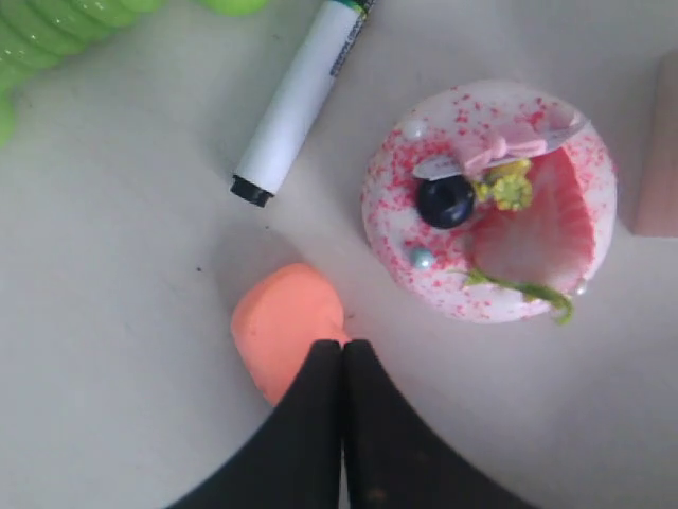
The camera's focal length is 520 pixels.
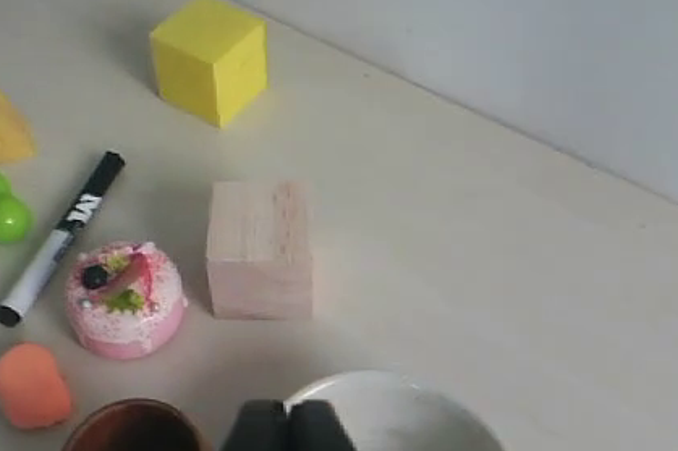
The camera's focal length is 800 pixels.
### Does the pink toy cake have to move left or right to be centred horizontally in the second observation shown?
right

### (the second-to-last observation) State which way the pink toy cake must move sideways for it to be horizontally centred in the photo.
left

